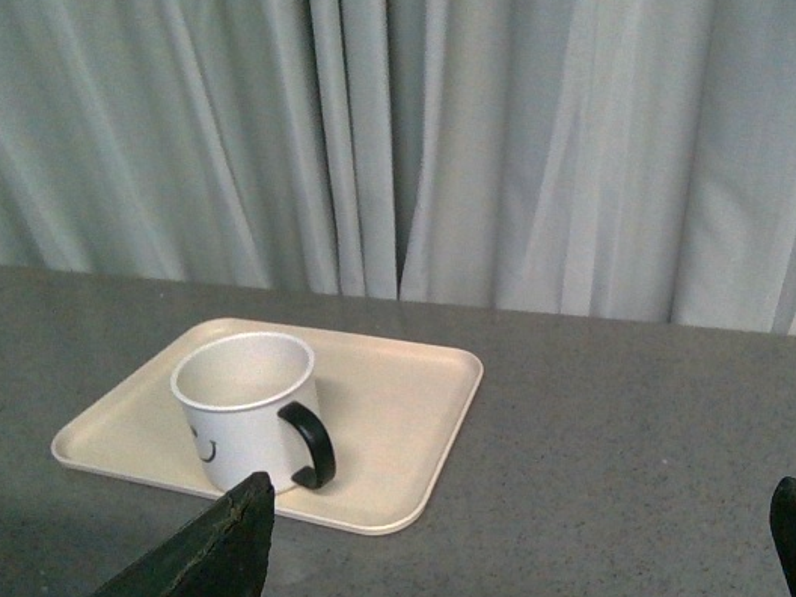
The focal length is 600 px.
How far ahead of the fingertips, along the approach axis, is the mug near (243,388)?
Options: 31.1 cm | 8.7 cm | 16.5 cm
31.1 cm
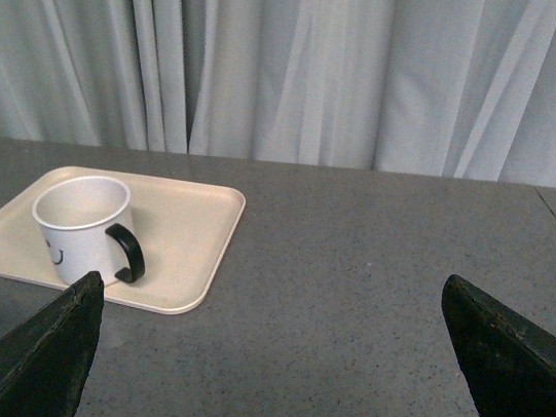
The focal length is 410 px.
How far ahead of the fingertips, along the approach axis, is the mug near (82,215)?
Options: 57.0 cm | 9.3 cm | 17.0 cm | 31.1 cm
31.1 cm
